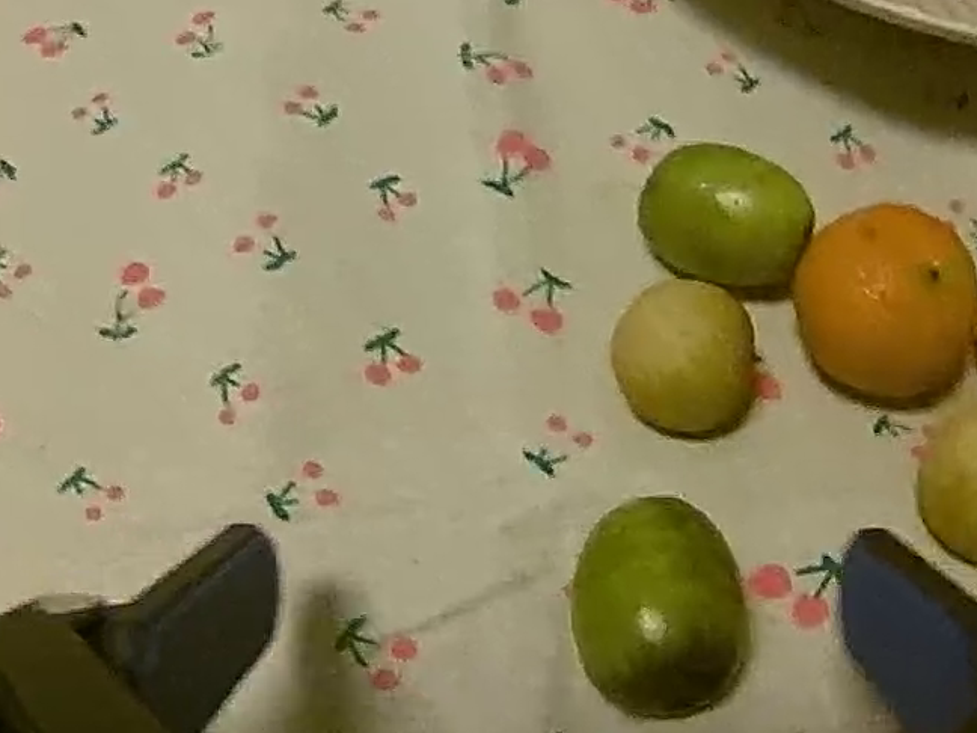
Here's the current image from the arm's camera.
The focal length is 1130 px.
1. Pretend the robot grabs the orange at <882, 278> and brings it to the green fruit at <656, 598>. Does the gripper carry it left or right in the frame?
Left
2. Relative to the photo, should the green fruit at <656, 598> be pushed down or up so it arrives at the orange at <882, 278>?
Up
3. If the fingers spread to 1.9 inches, is the orange at <882, 278> too wide for them? (yes/no)
No
4. Is the green fruit at <656, 598> wider than 2 inches in width? (yes/no)
No
